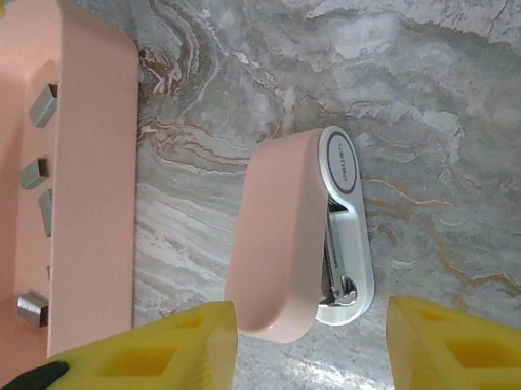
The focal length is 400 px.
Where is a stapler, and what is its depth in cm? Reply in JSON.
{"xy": [299, 270], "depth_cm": 10.5}
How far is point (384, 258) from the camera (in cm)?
13.7
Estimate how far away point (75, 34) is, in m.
0.171
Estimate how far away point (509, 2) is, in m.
0.122
